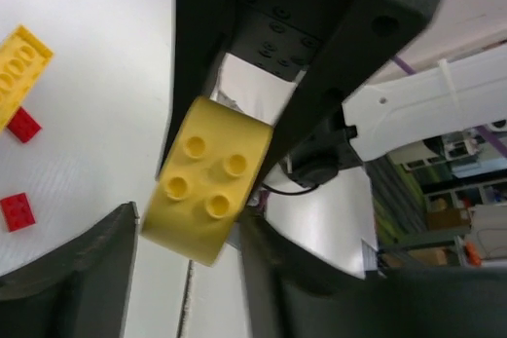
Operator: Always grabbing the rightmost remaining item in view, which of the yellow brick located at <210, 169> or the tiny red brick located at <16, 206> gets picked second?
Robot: the tiny red brick
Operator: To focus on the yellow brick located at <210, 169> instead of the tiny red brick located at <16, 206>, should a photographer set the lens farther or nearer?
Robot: nearer
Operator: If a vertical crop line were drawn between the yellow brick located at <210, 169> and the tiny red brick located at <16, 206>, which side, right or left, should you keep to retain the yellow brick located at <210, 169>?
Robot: right
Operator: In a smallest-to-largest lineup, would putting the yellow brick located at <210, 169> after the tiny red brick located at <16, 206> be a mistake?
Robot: no
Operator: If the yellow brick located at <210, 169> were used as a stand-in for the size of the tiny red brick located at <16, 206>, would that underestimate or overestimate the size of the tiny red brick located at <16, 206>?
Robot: overestimate
